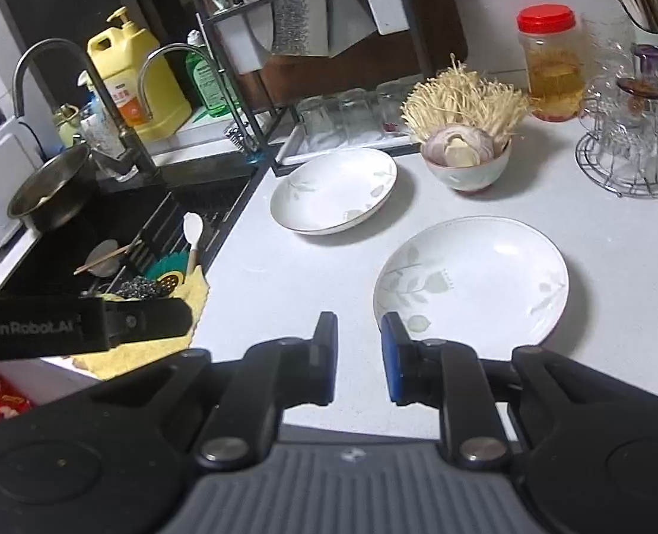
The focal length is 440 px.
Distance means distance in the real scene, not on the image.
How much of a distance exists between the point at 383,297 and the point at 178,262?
500 millimetres

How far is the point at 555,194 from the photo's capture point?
1.605 feet

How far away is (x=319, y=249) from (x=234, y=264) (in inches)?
5.05

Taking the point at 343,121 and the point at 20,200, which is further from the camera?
the point at 20,200

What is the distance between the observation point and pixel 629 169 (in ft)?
1.364

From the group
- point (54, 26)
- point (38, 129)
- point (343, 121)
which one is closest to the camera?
point (343, 121)

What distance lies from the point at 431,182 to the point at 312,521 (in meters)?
0.583

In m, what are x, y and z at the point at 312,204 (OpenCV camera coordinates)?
(-0.024, -0.092, 0.642)

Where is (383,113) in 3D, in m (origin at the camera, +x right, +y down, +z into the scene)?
(0.088, -0.249, 0.677)

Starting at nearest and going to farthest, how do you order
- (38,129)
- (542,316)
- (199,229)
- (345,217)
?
(542,316)
(345,217)
(199,229)
(38,129)

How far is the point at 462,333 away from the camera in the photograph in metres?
0.400

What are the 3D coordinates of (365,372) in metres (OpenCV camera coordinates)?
(0.034, 0.104, 0.419)

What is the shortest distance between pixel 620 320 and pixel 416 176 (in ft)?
1.161

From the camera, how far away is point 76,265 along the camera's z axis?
1.090 meters

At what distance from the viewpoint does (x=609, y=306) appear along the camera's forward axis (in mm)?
363

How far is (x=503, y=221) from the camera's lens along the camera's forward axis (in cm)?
43.0

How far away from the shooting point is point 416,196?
0.579 meters

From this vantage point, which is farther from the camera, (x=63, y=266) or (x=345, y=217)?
(x=63, y=266)

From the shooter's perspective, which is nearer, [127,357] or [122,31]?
[127,357]

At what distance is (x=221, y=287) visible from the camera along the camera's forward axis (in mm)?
585

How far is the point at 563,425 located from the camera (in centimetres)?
5.9

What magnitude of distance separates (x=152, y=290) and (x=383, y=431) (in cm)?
51.1

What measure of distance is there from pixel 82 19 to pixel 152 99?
0.381m
